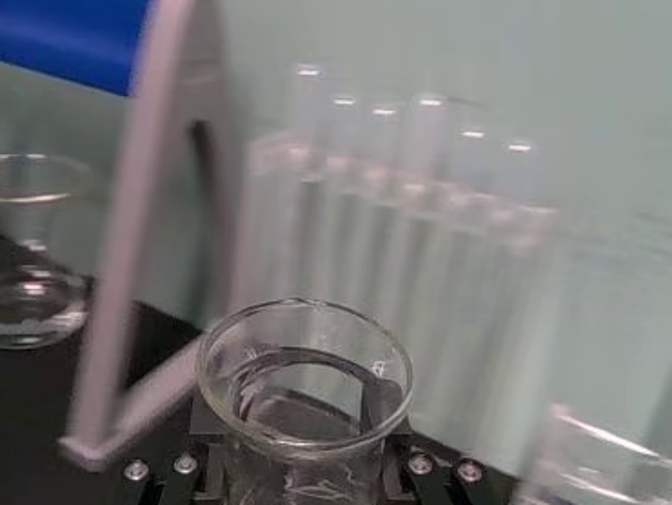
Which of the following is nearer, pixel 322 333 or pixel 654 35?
pixel 322 333

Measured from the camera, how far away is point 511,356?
0.44 meters

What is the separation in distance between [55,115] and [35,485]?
301mm

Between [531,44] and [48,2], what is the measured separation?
269mm

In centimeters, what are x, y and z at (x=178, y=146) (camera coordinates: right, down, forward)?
(-8.5, -5.8, 38.0)

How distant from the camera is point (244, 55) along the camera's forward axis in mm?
451

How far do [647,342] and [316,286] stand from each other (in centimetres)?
19.7

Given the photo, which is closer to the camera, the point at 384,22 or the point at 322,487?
the point at 322,487

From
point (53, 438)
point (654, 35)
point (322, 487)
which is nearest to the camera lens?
point (322, 487)

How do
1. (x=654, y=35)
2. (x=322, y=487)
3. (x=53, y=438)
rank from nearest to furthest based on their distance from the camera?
(x=322, y=487) < (x=654, y=35) < (x=53, y=438)

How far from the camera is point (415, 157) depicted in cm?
36.0

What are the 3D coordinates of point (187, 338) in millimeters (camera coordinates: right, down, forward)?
(-111, 64, 536)

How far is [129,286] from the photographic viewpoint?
0.38 meters

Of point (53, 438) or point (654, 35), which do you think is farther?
point (53, 438)

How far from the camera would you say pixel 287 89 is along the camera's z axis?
0.45 metres

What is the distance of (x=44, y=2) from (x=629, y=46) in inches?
12.39

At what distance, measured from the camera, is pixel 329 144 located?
386 millimetres

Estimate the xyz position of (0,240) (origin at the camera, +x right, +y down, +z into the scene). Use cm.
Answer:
(-22.2, -0.7, 45.5)

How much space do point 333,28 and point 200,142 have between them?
104mm

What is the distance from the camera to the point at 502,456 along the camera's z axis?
0.46 m

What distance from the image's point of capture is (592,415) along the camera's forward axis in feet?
1.39

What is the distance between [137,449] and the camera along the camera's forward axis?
1.388 feet

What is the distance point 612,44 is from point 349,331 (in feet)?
0.84
